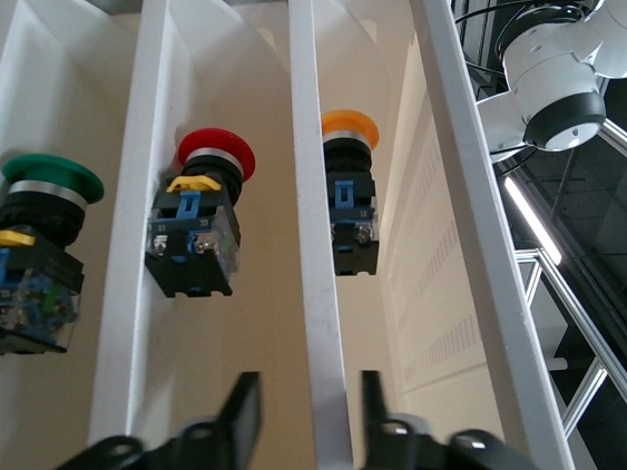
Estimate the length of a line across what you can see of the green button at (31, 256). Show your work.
Real size ≈ 8.1 cm
Opposite edges: (13, 353), (51, 156)
Size in pixels = √((51 − 13)² + (353 − 156)²) = 201 px
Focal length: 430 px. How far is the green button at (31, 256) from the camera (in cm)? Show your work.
Depth = focal length × real size ÷ size in pixels = 430 × 8.1 ÷ 201 = 17.3 cm
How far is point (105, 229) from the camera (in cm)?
20.4
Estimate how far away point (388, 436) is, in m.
0.113
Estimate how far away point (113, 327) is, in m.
0.144
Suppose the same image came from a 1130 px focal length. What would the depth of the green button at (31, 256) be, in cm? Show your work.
Depth = focal length × real size ÷ size in pixels = 1130 × 8.1 ÷ 201 = 45.5 cm
